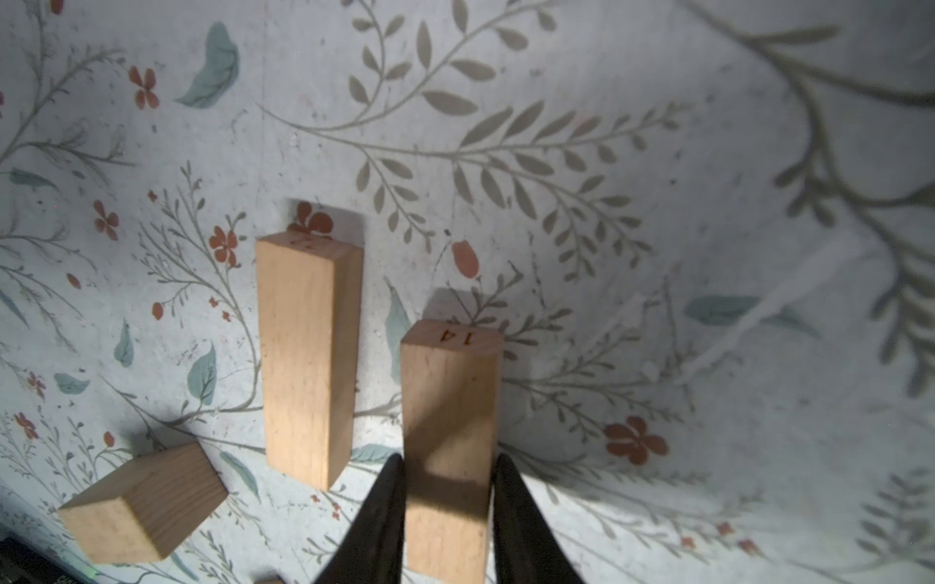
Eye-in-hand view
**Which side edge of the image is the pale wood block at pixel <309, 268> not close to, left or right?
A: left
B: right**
B

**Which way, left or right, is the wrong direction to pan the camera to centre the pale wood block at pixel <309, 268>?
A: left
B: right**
B

